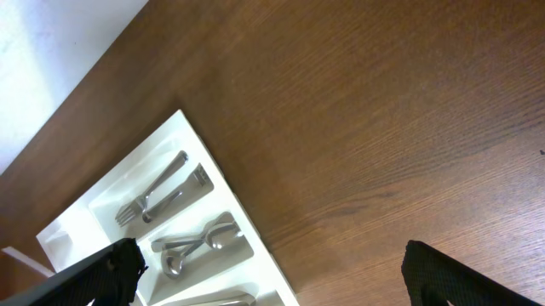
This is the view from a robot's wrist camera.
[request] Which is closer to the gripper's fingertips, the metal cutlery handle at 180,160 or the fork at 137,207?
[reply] Go with the metal cutlery handle.
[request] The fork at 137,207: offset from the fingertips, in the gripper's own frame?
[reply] It's 22.8 cm to the left, 21.0 cm down and 31.4 cm forward.
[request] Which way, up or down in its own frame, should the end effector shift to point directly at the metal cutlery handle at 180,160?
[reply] It's down.
